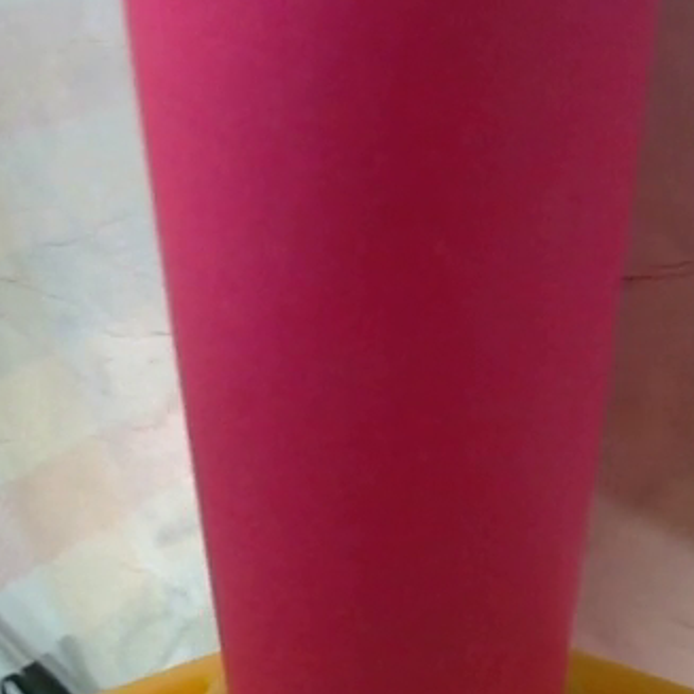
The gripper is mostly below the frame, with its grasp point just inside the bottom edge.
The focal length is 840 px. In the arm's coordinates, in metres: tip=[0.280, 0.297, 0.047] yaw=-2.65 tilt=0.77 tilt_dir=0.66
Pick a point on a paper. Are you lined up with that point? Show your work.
Paper: pixel (391, 287)
Going straight down, the gripper lands at: (579, 520)
Error right in the image ≈ 0.011 m (measured parallel to the ground, though from here the point appears left of the landing spot)
Error up in the image ≈ 0.059 m
Image right, in the arm's axes = (cos(yaw), sin(yaw)) = (cos(-2.65), sin(-2.65)) = (-0.882, -0.472)
Image up, in the arm's axes = (-sin(yaw), cos(yaw)) = (0.472, -0.882)
Move = error right × image right + error up × image up = 0.011 × (-0.882, -0.472) + 0.059 × (0.472, -0.882) = (0.018, -0.057) m
Target = tip + move = (0.280, 0.297) + (0.018, -0.057) = (0.298, 0.240) m
Length of the move = √(0.018² + (-0.057)²) = 0.060 m
Lined up (within 0.02 m)? 0.060 ≥ 0.02, so no
